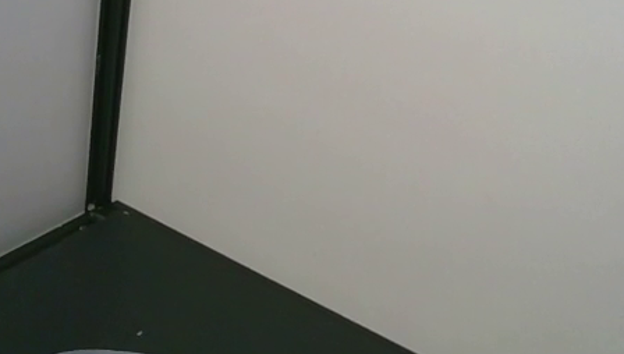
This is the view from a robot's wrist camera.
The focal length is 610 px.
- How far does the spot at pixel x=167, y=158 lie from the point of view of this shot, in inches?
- About 33.2 in
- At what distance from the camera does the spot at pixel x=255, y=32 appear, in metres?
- About 0.723 m
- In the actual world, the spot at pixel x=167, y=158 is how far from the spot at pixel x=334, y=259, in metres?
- About 0.277 m
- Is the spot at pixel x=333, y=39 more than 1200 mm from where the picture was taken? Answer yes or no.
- No
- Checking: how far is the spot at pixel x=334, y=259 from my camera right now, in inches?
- About 30.5 in
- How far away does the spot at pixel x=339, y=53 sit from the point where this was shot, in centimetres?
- About 68.7 cm
